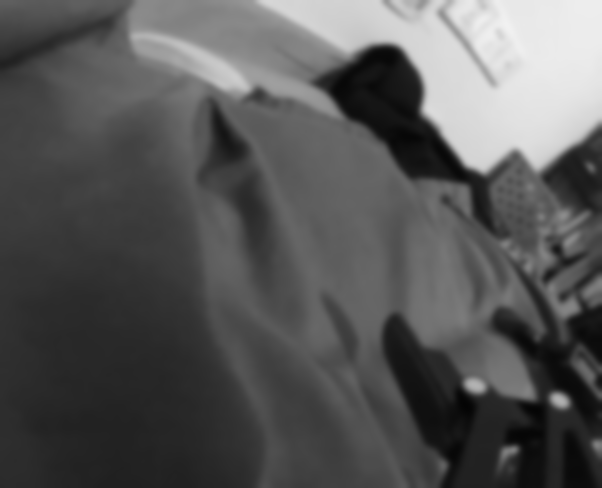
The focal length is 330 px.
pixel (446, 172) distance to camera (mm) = 386
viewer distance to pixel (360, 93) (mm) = 353
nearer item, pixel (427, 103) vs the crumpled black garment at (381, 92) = crumpled black garment at (381, 92)
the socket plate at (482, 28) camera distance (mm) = 368
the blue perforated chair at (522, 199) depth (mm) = 749
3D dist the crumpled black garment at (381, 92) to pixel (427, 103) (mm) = 218
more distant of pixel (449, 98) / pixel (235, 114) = pixel (449, 98)
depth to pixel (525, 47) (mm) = 411
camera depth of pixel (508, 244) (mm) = 790
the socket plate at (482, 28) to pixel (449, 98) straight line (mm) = 161
